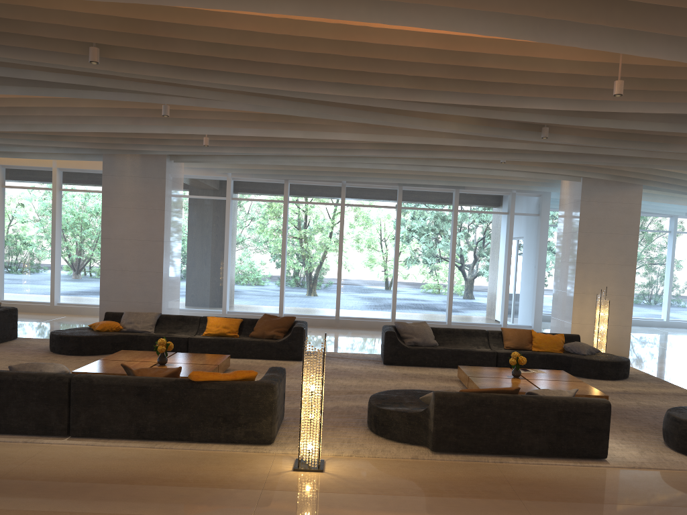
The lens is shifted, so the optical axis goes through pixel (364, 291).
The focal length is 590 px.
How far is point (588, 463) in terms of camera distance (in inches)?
217

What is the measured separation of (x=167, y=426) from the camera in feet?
17.9

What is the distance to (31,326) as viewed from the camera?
1223 centimetres

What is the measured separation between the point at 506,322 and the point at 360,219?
438 cm

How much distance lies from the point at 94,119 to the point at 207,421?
581cm

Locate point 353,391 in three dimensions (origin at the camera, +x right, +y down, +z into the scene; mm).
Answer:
(-135, 1321, 7845)

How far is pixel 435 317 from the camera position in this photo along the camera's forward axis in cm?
1482

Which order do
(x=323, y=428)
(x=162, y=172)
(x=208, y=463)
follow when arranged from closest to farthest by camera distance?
(x=208, y=463) → (x=323, y=428) → (x=162, y=172)

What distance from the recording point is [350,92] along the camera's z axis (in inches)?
248

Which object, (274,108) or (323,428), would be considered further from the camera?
(274,108)

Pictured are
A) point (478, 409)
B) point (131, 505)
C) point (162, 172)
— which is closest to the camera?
point (131, 505)

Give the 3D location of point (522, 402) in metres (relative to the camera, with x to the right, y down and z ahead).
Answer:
(1.47, 1.03, 5.52)

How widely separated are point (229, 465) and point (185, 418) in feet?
2.43

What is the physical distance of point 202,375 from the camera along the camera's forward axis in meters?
5.47

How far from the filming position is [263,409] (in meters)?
5.49

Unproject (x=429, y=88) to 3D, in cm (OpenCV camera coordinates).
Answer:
(68, -212, 621)

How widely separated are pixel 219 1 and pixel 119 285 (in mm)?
8906

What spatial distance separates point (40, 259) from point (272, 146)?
7797 millimetres

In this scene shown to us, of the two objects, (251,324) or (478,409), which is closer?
(478,409)

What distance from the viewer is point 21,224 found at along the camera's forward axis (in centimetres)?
1444

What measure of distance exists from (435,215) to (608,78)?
28.1 ft

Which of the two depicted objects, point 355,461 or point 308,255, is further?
point 308,255

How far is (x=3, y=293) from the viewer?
14.5 meters
